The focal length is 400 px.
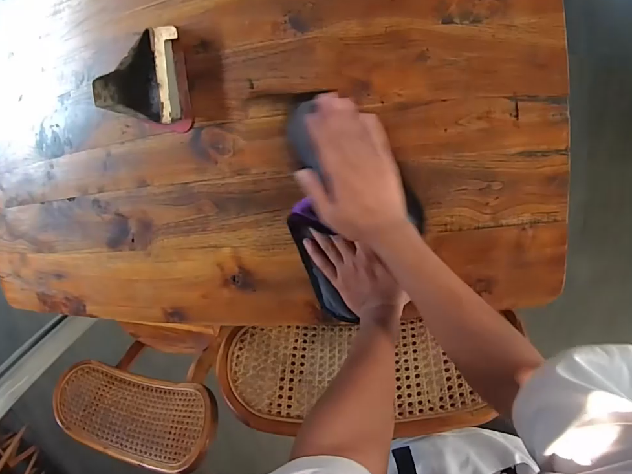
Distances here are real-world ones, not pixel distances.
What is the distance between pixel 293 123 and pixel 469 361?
344mm

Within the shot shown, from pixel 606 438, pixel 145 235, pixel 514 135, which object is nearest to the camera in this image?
pixel 606 438

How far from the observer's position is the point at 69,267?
0.640 meters

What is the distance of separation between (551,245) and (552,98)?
8.13 inches

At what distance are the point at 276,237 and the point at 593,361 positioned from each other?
0.417m

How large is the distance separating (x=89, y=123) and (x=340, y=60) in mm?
411

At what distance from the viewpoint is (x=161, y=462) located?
71.7 cm

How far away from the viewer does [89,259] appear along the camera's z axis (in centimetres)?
63.2

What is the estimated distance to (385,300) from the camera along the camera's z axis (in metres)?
0.513

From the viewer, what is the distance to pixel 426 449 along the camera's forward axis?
0.515 meters

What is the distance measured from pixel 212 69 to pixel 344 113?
19.1cm

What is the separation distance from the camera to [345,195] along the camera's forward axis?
465mm

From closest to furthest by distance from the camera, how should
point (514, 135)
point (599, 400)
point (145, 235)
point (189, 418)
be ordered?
point (599, 400) < point (514, 135) < point (145, 235) < point (189, 418)

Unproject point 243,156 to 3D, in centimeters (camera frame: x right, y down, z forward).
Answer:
(-9.9, -10.4, 51.7)

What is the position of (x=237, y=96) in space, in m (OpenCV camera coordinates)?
(-0.108, -0.178, 0.489)

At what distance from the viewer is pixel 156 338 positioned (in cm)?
104.5

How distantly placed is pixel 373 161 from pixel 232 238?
0.765 ft

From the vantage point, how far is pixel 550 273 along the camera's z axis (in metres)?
0.499

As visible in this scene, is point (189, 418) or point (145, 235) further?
point (189, 418)

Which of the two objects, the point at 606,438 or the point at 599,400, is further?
the point at 599,400

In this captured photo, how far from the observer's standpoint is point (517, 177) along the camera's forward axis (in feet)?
1.509

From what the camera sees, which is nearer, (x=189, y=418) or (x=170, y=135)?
(x=170, y=135)

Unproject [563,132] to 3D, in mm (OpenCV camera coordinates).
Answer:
(313, -132, 422)
